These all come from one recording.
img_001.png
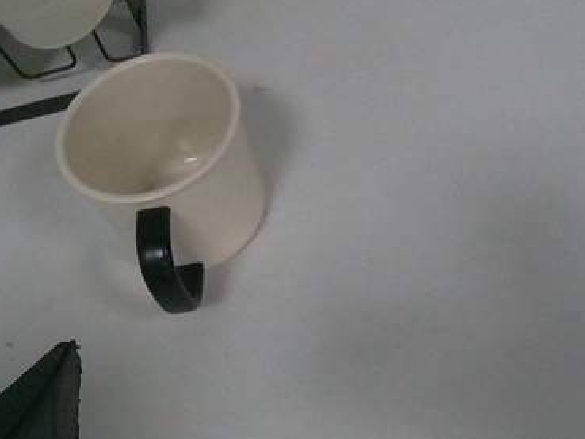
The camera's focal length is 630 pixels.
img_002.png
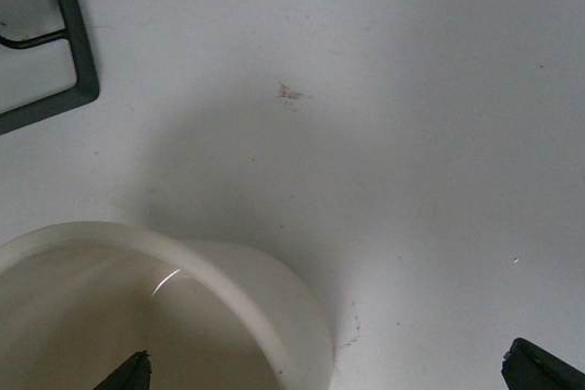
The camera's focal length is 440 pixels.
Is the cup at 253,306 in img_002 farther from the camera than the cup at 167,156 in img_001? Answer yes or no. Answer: no
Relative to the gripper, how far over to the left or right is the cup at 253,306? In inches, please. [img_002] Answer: 0.5 in left
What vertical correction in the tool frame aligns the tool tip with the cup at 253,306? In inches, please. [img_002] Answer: 0.8 in up
